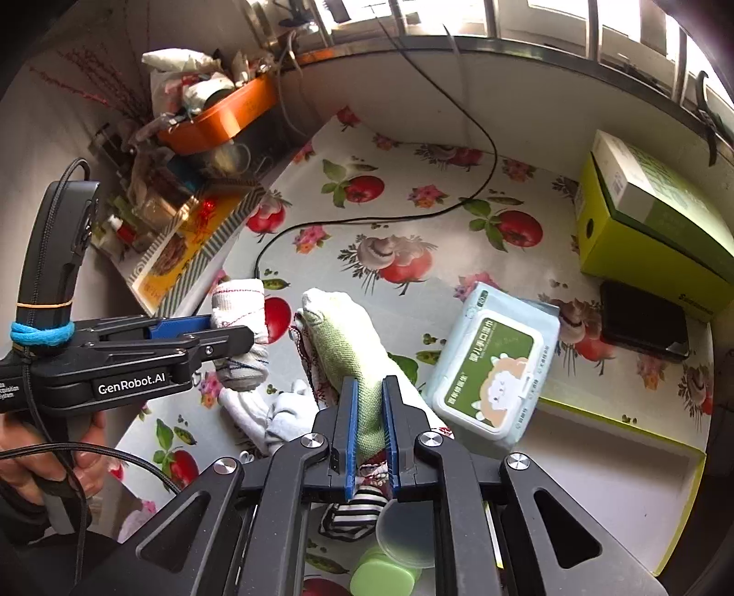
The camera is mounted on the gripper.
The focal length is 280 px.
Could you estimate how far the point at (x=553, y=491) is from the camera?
4.9 centimeters
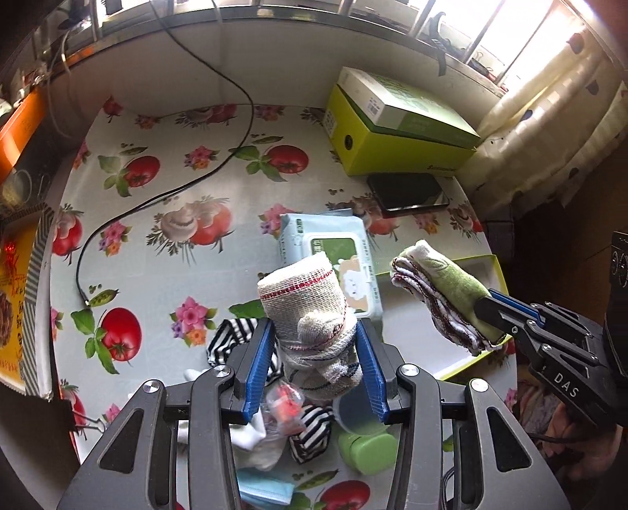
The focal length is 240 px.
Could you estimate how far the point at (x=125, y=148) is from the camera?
29.5 centimeters
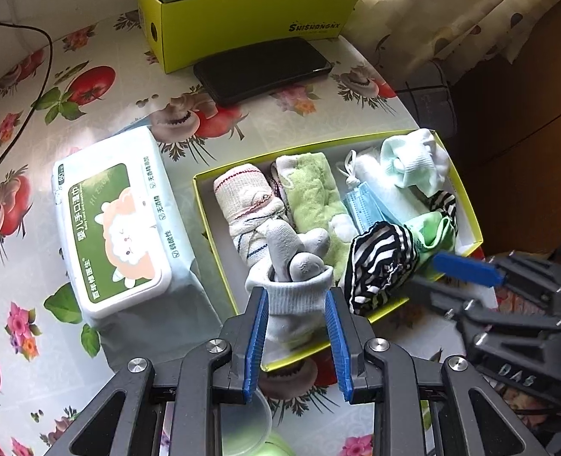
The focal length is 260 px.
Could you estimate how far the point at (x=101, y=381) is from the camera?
15.8 centimeters
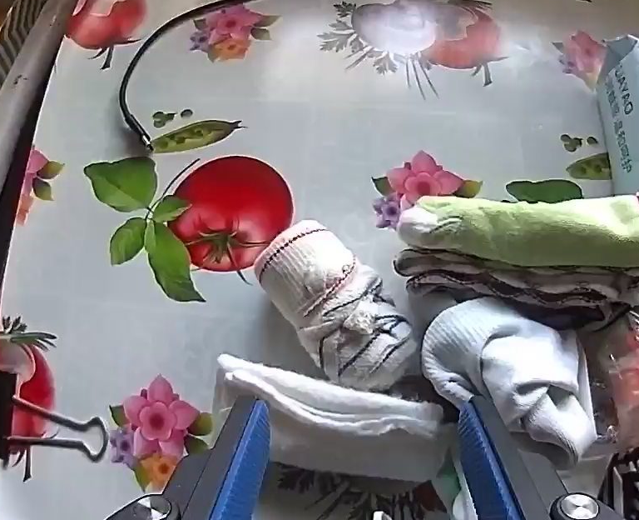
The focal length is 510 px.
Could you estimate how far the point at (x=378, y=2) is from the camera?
32.3 centimeters
